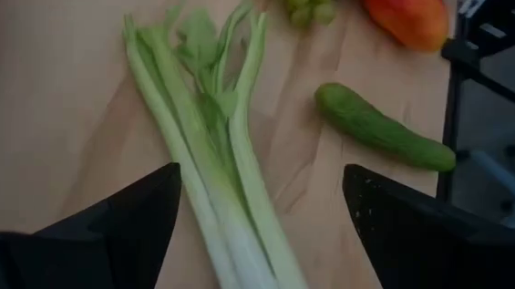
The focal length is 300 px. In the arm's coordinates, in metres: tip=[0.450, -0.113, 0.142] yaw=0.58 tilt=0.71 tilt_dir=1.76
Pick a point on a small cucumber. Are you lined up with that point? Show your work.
Small cucumber: pixel (350, 113)
Where the gripper would land if lowered vertically: (204, 200)
Error right in the picture ≈ 0.126 m
Error up in the picture ≈ 0.076 m
Picture right, in the arm's axes = (cos(yaw), sin(yaw)) = (cos(0.58), sin(0.58)) = (0.836, 0.548)
Picture up, in the arm's axes = (-sin(yaw), cos(yaw)) = (-0.548, 0.836)
Move = error right × picture right + error up × picture up = 0.126 × (0.836, 0.548) + 0.076 × (-0.548, 0.836) = (0.064, 0.133) m
Target = tip + move = (0.450, -0.113) + (0.064, 0.133) = (0.514, 0.020) m
Length of the move = √(0.064² + 0.133²) = 0.148 m
Lined up (within 0.02 m)? 0.148 ≥ 0.02, so no
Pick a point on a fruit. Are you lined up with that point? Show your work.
Fruit: pixel (403, 1)
Where the gripper would land if lowered vertically: (204, 200)
Error right in the picture ≈ 0.191 m
Error up in the picture ≈ 0.199 m
Picture right, in the arm's axes = (cos(yaw), sin(yaw)) = (cos(0.58), sin(0.58)) = (0.836, 0.548)
Picture up, in the arm's axes = (-sin(yaw), cos(yaw)) = (-0.548, 0.836)
Move = error right × picture right + error up × picture up = 0.191 × (0.836, 0.548) + 0.199 × (-0.548, 0.836) = (0.051, 0.271) m
Target = tip + move = (0.450, -0.113) + (0.051, 0.271) = (0.501, 0.158) m
Length of the move = √(0.051² + 0.271²) = 0.276 m
Lined up (within 0.02 m)? 0.276 ≥ 0.02, so no
